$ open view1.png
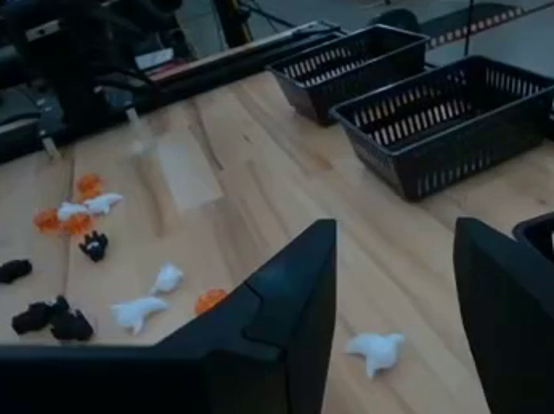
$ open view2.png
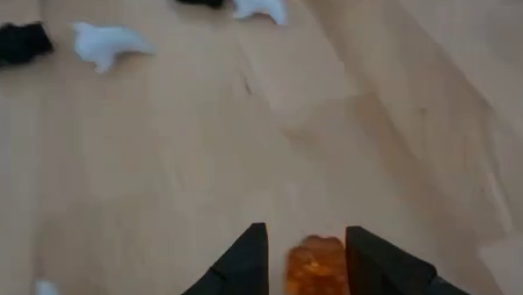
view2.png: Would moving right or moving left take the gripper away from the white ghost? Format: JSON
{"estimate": "right"}

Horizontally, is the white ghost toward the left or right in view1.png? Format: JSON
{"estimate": "right"}

